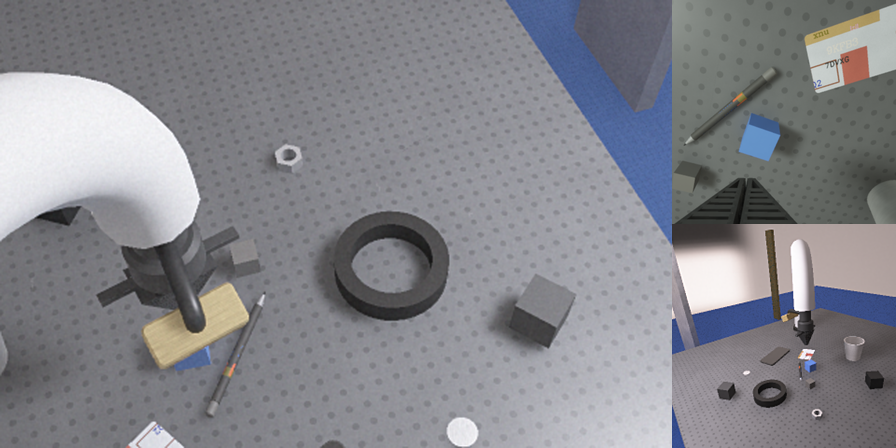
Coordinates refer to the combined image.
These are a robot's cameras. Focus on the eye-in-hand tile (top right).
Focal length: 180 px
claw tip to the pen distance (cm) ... 10.0
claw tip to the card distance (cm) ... 15.6
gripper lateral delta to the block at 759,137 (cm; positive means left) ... -0.5
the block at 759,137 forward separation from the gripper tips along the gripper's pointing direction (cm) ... 7.3
